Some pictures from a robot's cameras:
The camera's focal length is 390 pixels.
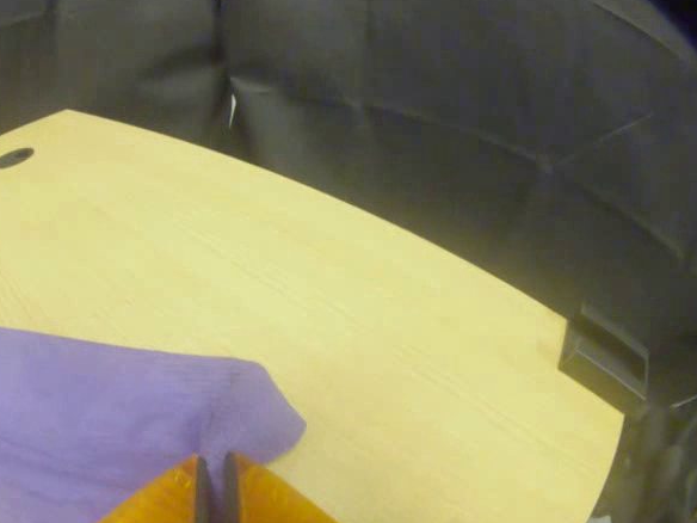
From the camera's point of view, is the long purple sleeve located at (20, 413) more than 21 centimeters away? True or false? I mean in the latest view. False.
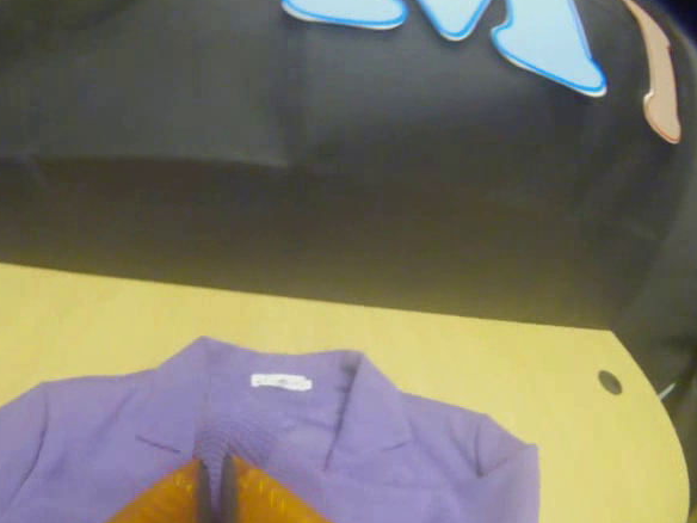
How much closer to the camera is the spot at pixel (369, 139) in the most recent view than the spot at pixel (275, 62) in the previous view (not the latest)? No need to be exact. 12 centimeters.
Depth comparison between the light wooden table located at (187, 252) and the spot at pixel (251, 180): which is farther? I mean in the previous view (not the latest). The spot at pixel (251, 180).
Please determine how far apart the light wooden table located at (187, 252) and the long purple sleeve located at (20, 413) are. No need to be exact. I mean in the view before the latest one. 14 centimeters.
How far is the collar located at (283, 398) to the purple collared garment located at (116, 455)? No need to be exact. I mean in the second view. 14 centimeters.
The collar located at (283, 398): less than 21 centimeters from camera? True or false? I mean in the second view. False.
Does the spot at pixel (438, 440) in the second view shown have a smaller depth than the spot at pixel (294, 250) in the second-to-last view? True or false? False.
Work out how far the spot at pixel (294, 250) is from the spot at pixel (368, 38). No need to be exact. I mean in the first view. 38 centimeters.
